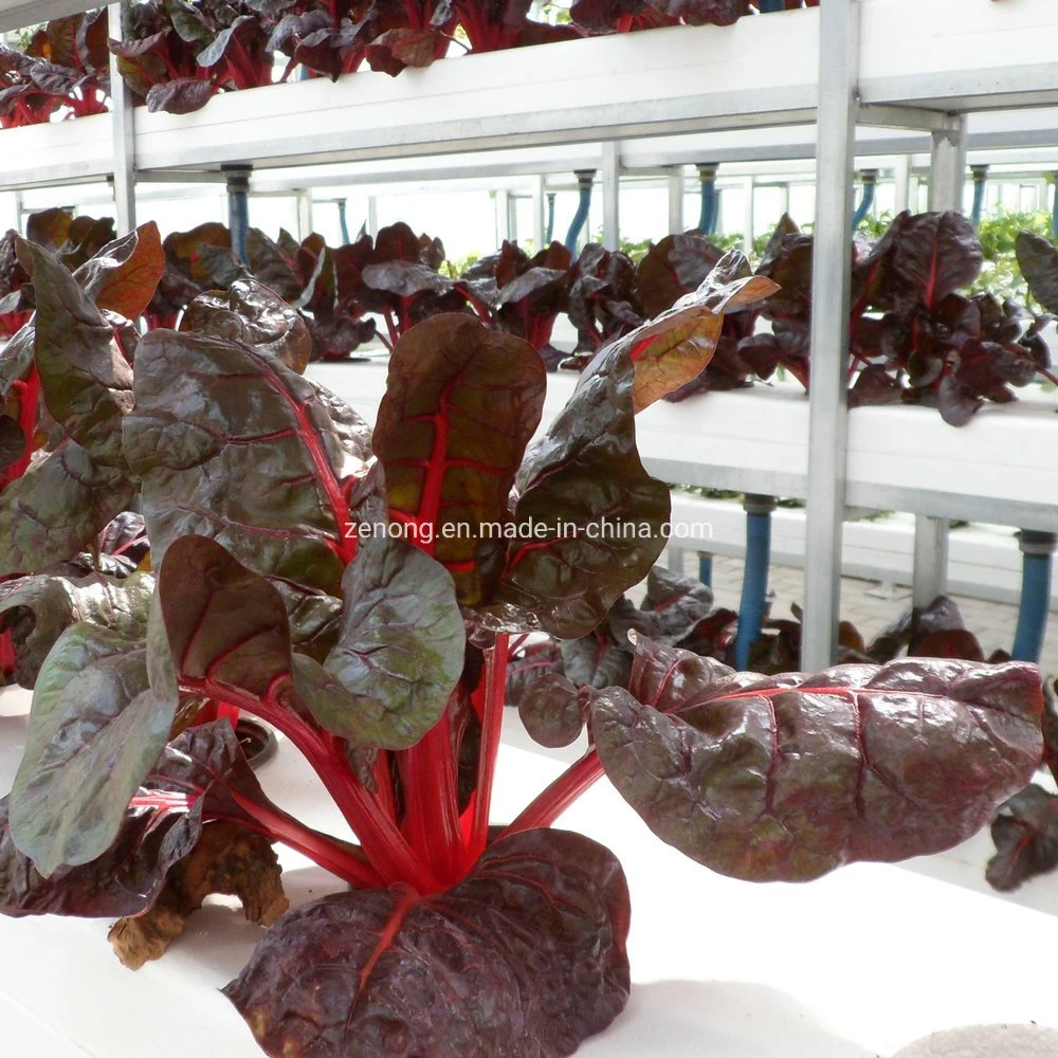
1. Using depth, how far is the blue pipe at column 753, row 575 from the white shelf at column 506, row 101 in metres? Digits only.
0.89
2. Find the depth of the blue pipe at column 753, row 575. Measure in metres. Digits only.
3.19
